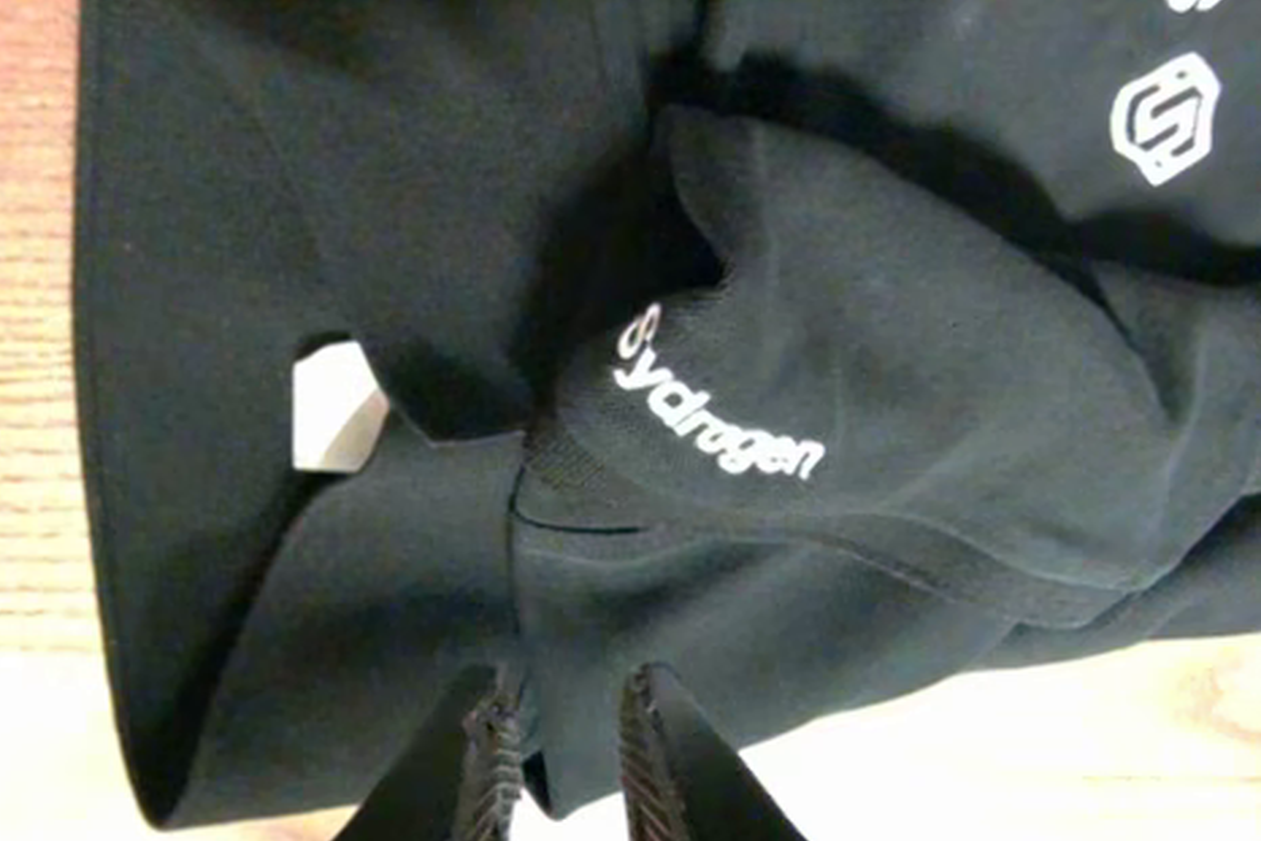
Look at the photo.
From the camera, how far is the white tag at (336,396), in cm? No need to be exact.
17 cm, roughly.

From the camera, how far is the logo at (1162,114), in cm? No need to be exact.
17 cm, roughly.

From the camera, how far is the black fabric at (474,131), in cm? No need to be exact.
15 cm, roughly.

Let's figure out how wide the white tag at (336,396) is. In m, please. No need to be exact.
Around 0.02 m across.

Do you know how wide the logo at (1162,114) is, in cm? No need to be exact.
2 cm or so.

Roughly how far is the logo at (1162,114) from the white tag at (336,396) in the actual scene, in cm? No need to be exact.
Around 17 cm, point to point.

